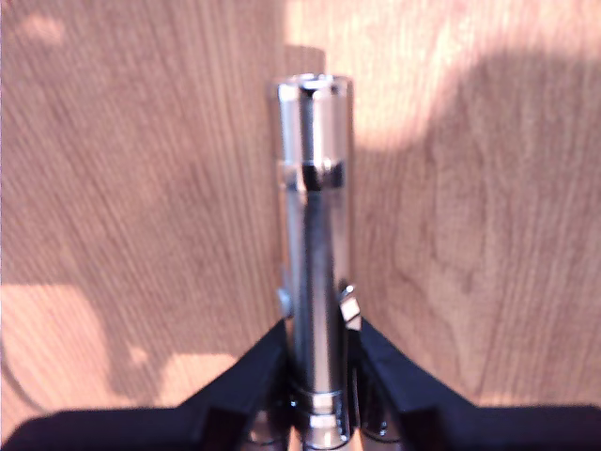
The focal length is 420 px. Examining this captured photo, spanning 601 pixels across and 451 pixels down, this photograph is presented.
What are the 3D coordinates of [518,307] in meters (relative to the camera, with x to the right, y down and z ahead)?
(0.064, 0.023, 0.132)

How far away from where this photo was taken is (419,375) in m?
0.09

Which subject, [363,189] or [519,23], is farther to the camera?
[363,189]

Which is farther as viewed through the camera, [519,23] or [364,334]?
[364,334]

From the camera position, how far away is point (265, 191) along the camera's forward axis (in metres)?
0.12

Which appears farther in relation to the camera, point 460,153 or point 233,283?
point 233,283

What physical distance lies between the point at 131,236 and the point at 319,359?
6.9cm

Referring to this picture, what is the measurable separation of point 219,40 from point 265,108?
0.059 ft

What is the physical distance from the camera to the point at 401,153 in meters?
0.11

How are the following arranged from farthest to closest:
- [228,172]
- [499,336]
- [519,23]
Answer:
[499,336] > [228,172] > [519,23]

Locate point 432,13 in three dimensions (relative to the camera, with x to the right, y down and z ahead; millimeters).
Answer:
(26, -48, 92)

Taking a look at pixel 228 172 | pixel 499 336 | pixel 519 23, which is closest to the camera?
pixel 519 23

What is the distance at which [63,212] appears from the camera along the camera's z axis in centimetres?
12.2

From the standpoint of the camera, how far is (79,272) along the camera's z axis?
13.3cm

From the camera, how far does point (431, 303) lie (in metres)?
0.13

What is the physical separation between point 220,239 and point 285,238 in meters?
0.04

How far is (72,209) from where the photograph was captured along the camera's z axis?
122 mm

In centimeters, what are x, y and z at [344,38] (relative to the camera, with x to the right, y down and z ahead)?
(0.7, -4.4, 9.6)

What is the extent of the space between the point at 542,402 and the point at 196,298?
127 millimetres

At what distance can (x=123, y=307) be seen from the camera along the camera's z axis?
0.14m

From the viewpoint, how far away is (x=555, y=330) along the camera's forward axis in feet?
0.45

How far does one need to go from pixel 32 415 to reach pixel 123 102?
0.14 m
